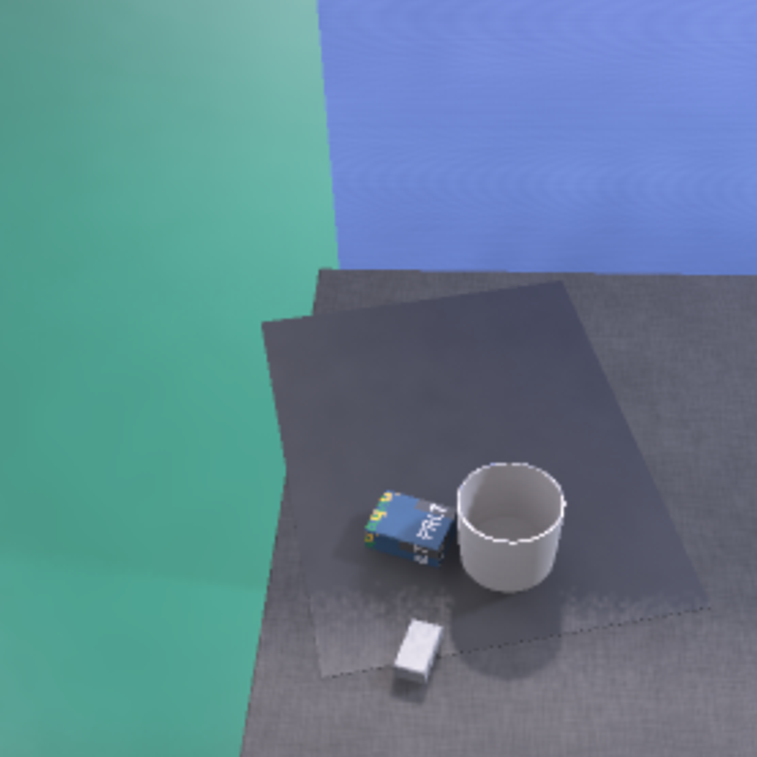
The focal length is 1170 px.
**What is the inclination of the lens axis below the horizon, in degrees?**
42 degrees

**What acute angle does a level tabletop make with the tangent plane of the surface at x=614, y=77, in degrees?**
90 degrees

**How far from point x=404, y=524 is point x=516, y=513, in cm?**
7.9 cm

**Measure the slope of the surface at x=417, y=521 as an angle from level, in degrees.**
0 degrees

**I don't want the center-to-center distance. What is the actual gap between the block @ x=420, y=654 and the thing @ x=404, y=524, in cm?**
5.2 cm

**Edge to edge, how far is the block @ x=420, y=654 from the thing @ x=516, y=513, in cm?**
4.8 cm

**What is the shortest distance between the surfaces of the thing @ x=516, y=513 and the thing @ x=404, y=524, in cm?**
0.6 cm

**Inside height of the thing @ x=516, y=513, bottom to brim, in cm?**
5.1 cm

